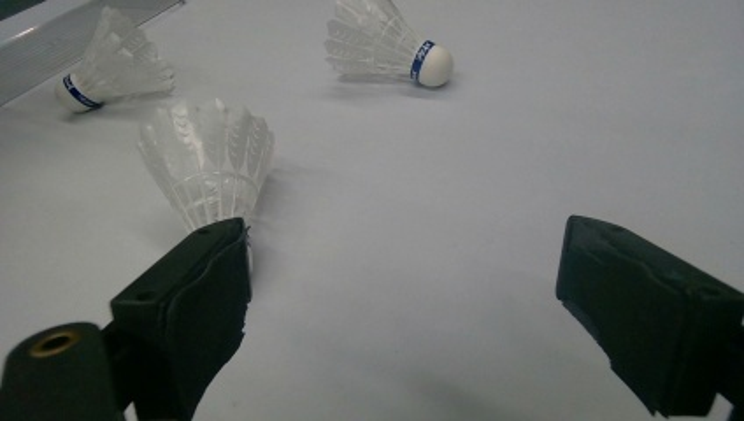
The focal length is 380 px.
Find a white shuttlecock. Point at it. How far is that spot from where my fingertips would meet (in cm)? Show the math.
Where the fingertips would meet: pixel (401, 232), depth ≈ 11.2 cm
White shuttlecock: pixel (206, 144), depth ≈ 16.6 cm
Ahead = object depth - fingertip depth = 16.6 - 11.2 = 5.4 cm
Right of the fingertips ≈ -8.1 cm
Down from the fingertips ≈ -3.5 cm
Straight-line distance = sqrt(ahead^2 + right^2 + down^2) = sqrt(5.4^2 + (-8.1)^2 + (-3.5)^2) = 10.3 cm
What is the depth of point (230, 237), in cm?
8.3
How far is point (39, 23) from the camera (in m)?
0.46
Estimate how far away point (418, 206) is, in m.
0.19
